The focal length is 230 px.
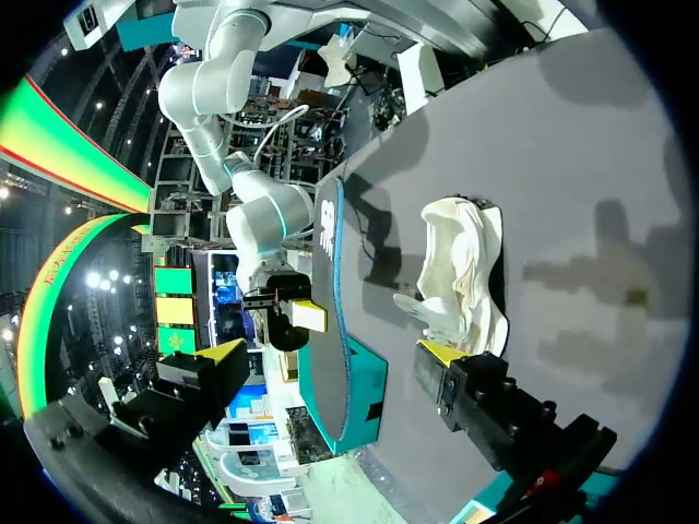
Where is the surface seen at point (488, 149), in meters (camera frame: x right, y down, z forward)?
(0.239, -0.182, 0.287)

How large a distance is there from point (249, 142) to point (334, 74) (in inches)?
51.57

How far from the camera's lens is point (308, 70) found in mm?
2855

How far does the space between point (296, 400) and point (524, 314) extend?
5137 mm

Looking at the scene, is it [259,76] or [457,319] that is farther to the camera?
[259,76]

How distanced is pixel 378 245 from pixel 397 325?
0.698 feet

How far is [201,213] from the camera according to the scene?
7.123ft

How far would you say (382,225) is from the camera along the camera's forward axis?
0.579m

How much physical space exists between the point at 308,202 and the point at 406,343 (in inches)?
14.49

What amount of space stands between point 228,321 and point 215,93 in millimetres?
6681

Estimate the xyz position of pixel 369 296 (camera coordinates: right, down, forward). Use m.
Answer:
(0.078, 0.097, 0.629)

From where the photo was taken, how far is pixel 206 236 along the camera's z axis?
7.378 feet

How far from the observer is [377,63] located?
1747mm

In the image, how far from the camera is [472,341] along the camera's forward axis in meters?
0.257

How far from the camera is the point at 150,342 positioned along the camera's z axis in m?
5.195

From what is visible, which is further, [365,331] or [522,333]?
[365,331]

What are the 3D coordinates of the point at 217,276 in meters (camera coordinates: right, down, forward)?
(-3.125, 0.394, 5.266)

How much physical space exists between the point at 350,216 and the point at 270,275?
0.489m

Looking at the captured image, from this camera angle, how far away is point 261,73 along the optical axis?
3.526 m

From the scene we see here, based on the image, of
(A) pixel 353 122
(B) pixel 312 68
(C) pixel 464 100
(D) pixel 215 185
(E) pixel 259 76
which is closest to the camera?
(C) pixel 464 100

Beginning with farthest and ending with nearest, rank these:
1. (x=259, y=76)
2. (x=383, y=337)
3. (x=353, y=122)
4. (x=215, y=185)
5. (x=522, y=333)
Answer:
1. (x=259, y=76)
2. (x=353, y=122)
3. (x=215, y=185)
4. (x=383, y=337)
5. (x=522, y=333)

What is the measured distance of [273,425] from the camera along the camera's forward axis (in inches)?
186.37
